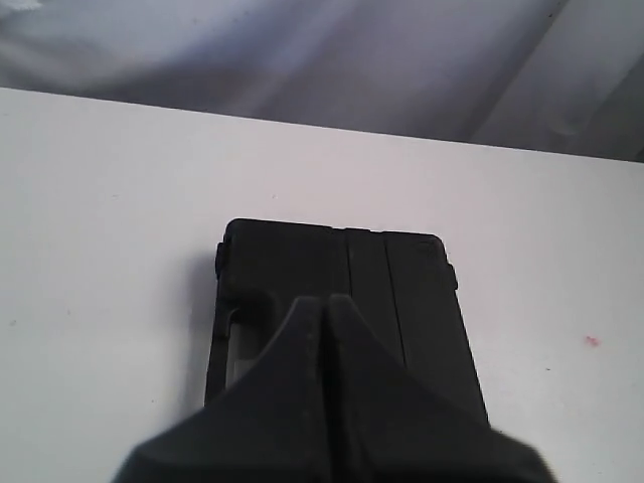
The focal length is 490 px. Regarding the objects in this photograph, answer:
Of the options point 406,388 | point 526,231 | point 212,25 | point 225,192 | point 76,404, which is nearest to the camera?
point 406,388

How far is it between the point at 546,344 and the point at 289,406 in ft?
1.619

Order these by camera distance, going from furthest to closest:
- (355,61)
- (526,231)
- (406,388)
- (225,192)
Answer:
(355,61) > (526,231) > (225,192) > (406,388)

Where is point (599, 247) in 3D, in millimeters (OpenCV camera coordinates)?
(329, 33, 591)

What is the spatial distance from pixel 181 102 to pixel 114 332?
47.1 centimetres

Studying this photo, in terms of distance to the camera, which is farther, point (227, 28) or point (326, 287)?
point (227, 28)

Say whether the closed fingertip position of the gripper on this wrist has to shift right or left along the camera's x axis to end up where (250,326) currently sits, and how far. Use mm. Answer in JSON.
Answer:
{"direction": "left", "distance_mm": 62}

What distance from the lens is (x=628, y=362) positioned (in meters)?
0.498

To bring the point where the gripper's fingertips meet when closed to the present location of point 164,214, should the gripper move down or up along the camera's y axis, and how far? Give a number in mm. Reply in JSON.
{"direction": "up", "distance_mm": 37}

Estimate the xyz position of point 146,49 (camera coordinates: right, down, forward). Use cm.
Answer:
(-25.5, -24.8, 73.2)

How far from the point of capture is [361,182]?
1.946ft

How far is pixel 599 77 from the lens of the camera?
825mm

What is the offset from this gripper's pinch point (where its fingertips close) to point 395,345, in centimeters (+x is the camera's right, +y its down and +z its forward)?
(6.0, 7.1, 28.4)

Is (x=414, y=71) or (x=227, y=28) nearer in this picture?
(x=227, y=28)

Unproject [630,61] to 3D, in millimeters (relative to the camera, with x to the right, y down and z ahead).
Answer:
(498, -253, 803)

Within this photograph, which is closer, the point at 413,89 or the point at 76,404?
the point at 76,404

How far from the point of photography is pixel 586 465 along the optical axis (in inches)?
16.82

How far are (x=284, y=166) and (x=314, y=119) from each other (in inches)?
11.79

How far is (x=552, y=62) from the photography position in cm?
81.3

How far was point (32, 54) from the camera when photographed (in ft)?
2.446

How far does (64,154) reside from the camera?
0.544m

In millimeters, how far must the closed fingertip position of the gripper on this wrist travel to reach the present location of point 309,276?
312

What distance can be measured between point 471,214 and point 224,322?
12.87 inches

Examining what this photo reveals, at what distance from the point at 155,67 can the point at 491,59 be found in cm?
52.8

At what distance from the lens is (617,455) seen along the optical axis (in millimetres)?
437

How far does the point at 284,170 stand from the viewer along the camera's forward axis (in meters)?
0.583
